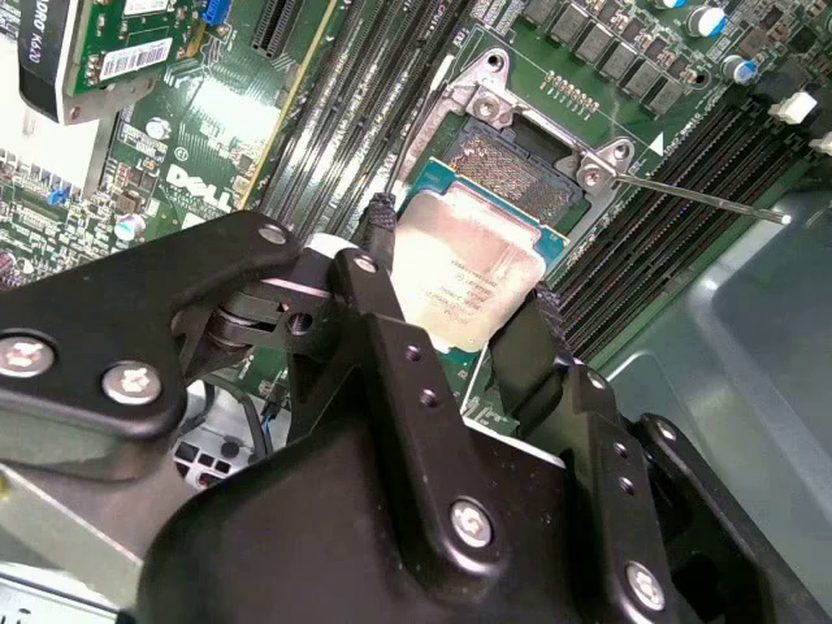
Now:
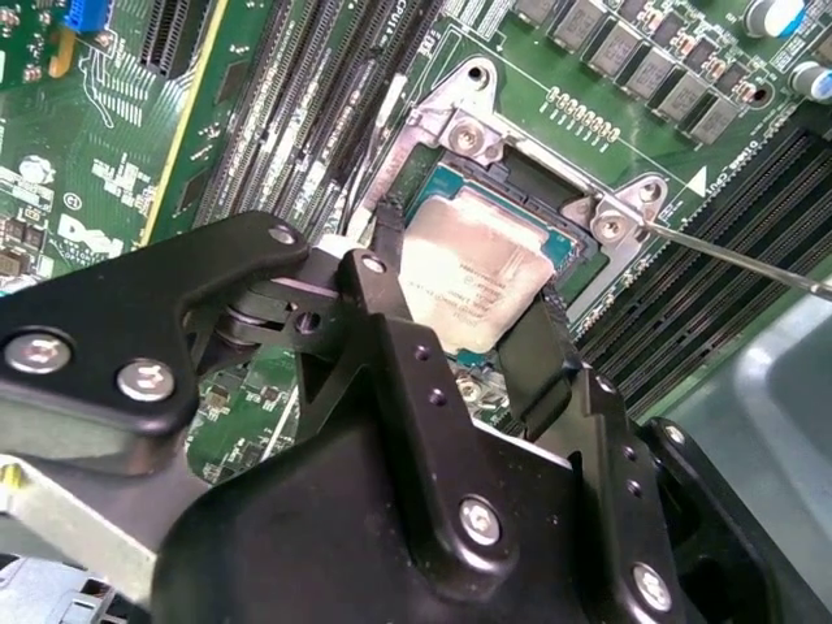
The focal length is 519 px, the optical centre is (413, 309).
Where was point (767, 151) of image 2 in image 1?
[706, 120]
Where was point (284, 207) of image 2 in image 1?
[347, 157]
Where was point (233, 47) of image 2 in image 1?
[327, 37]
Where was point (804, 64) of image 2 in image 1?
[730, 56]
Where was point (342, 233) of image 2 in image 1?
[389, 181]
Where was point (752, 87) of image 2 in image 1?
[694, 73]
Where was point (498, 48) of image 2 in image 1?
[510, 41]
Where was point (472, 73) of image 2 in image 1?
[491, 60]
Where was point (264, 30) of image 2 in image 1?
[343, 25]
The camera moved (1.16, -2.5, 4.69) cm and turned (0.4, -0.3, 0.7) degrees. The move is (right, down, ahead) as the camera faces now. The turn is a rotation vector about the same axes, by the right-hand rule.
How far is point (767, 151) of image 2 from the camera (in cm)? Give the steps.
Match in image 1: (706, 120)
Lens distortion: small
With the camera's turn undone = (706, 120) rotated by (-0.4, 0.3, -0.7) degrees = (707, 120)
Disparity in x = 707 - 767 = -60 px
Pixels from centre = 707 - 413 = 294 px
Depth = (focal length * move right - pixels from centre * move ahead) / disparity = (519 * 1.16 - 294 * 4.69) / (-60) = (602.04 - 1378.86) / (-60) = -776.82 / (-60) = 12.9 cm
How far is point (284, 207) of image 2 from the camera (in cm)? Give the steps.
Match in image 1: (347, 157)
Lens distortion: small
With the camera's turn undone = (347, 157) rotated by (-0.4, 0.3, -0.7) degrees = (348, 162)
Disparity in x = 348 - 284 = 64 px
Pixels from centre = 348 - 413 = -65 px
Depth = (focal length * move right - pixels from centre * move ahead) / disparity = (519 * 1.16 - (-65) * 4.69) / 64 = (602.04 - (-304.85)) / 64 = 906.89 / 64 = 14.2 cm
